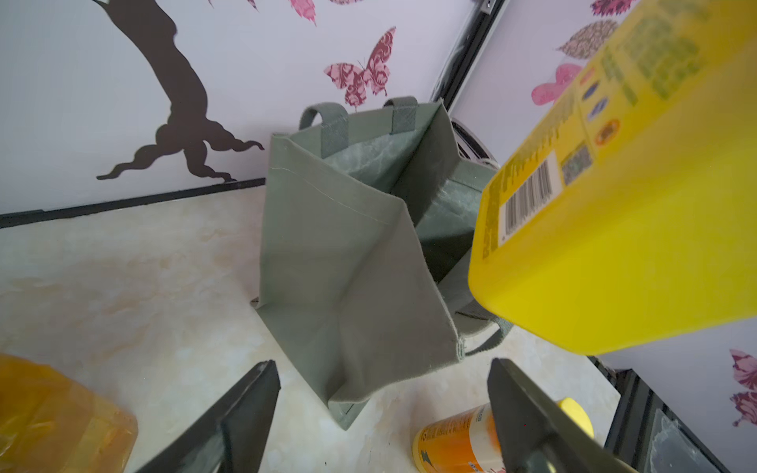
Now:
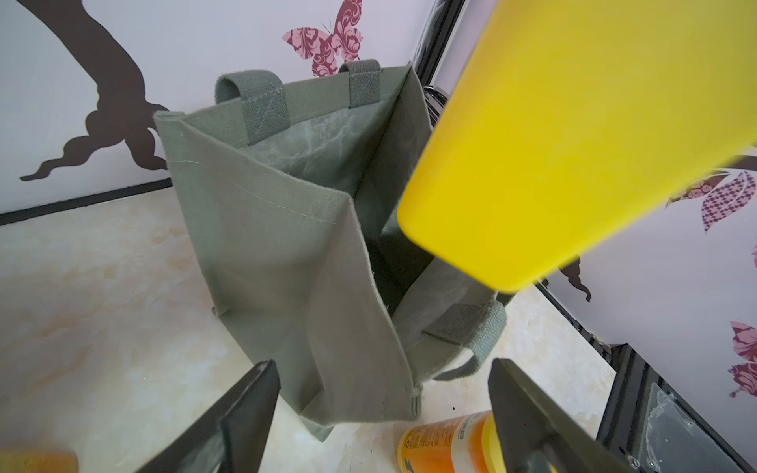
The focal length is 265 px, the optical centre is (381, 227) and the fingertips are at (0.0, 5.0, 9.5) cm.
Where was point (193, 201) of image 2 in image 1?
[276, 201]
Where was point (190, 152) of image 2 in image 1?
[286, 162]
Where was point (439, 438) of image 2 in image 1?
[457, 425]
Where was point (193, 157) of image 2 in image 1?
[287, 166]
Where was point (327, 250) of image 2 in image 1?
[377, 246]
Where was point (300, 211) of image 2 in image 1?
[363, 211]
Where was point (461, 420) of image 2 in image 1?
[478, 408]
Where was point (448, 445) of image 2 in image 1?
[466, 429]
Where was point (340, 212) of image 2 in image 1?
[395, 214]
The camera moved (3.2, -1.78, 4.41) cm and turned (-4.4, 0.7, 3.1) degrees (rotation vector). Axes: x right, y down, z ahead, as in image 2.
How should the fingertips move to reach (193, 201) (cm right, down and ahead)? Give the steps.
Match in image 1: (276, 201)
Lens distortion: small
Without the rotation = (276, 201) rotated by (4.4, -0.7, -3.1) degrees = (269, 186)
Shift in x = 269 - 193 = 76 px
Pixels from centre = 269 - 381 = -112 px
Depth = (focal length × move right - pixels from centre × move ahead) / shift = (265 × 3.2 - (-112) × 4.41) / 76 = (848 - (-493.92)) / 76 = 1341.92 / 76 = 17.7 cm
Right of the camera = (x - centre x) × depth / focal length = (193 - 381) × 17.7 / 265 = -12.6 cm
Down from the camera = (y - centre y) × depth / focal length = (201 - 227) × 17.7 / 265 = -1.7 cm
From the fingertips = (right, down, depth) - fingertips = (-12.6, -1.7, 17.7) - (0.0, 5.0, 9.5) = (-12.6, -6.7, 8.2) cm
If I closed now, would that point be between the fingertips? no
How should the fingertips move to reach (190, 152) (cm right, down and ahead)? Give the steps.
Match in image 1: (286, 162)
Lens distortion: small
Without the rotation = (286, 162) rotated by (4.4, -0.7, -3.1) degrees = (276, 145)
Shift in x = 276 - 190 = 86 px
Pixels from centre = 276 - 381 = -105 px
Depth = (focal length × move right - pixels from centre × move ahead) / shift = (265 × 3.2 - (-105) × 4.41) / 86 = (848 - (-463.05)) / 86 = 1311.05 / 86 = 15.2 cm
Right of the camera ≈ -11.0 cm
Down from the camera ≈ -4.0 cm
From the fingertips = (right, down, depth) - fingertips = (-11.0, -4.0, 15.2) - (0.0, 5.0, 9.5) = (-11.0, -9.0, 5.7) cm
If I closed now, would that point be between the fingertips? no
